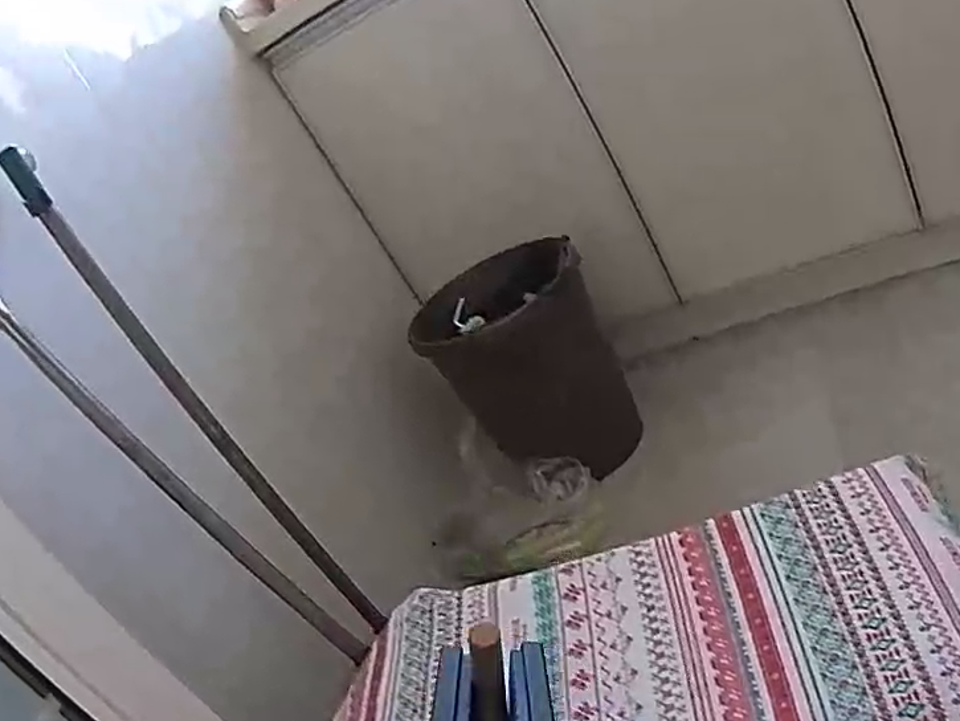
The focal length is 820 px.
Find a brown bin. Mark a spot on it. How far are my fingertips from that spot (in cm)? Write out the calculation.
Where the fingertips would meet: pixel (498, 700), depth ≈ 12.9 cm
Brown bin: pixel (539, 373), depth ≈ 104.3 cm
Forward = object depth - fingertip depth = 104.3 - 12.9 = 91.4 cm
Right of the fingertips ≈ 6.0 cm
Down from the fingertips ≈ -16.7 cm
Total distance = √(forward² + right² + down²) = √(91.4² + 6.0² + (-16.7)²) = 93.1 cm
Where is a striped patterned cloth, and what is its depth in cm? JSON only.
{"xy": [818, 677], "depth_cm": 44.4}
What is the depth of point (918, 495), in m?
0.514
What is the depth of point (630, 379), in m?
1.310
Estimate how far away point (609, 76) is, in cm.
101.5
